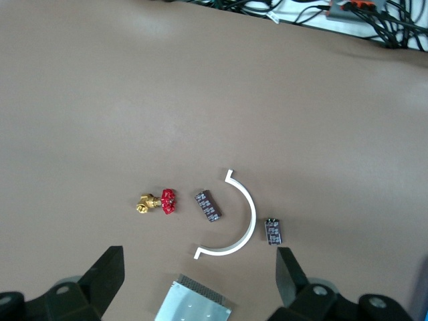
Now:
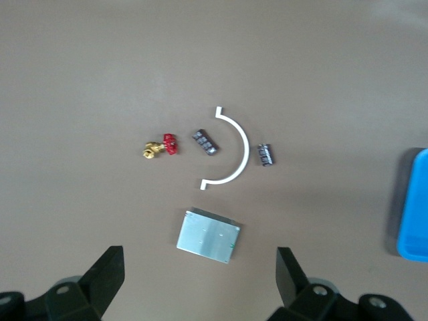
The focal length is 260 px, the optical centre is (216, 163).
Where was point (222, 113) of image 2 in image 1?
[232, 176]
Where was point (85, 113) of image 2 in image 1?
[80, 149]
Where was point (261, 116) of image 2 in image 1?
[274, 187]
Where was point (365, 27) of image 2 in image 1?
[402, 112]
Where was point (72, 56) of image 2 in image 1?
[78, 85]
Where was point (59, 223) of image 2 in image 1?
[24, 265]
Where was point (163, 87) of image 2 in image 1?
[172, 137]
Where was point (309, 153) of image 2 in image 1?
[322, 237]
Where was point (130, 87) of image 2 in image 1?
[136, 130]
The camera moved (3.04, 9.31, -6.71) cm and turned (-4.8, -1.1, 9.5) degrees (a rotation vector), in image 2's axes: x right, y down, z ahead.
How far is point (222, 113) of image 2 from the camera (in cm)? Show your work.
Same point in image 1: (232, 176)
Lens distortion: small
Corrected for the turn = (232, 176) rotated by (4.8, 1.1, -9.5) degrees = (237, 151)
Disparity in y = 151 - 113 = 38 px
Pixels from centre = 151 - 163 = -12 px
Depth = (focal length * move down - pixels from centre * move ahead) / disparity = (260 * 9.31 - (-12) * (-6.71)) / 38 = (2420.6 - 80.52) / 38 = 2340.08 / 38 = 61.6 cm
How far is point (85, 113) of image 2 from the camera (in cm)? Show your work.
Same point in image 1: (80, 149)
Lens distortion: small
Corrected for the turn = (80, 149) rotated by (4.8, 1.1, -9.5) degrees = (83, 150)
Disparity in y = 150 - 113 = 37 px
Pixels from centre = 150 - 163 = -13 px
Depth = (focal length * move down - pixels from centre * move ahead) / disparity = (260 * 9.31 - (-13) * (-6.71)) / 37 = (2420.6 - 87.23) / 37 = 2333.37 / 37 = 63.1 cm
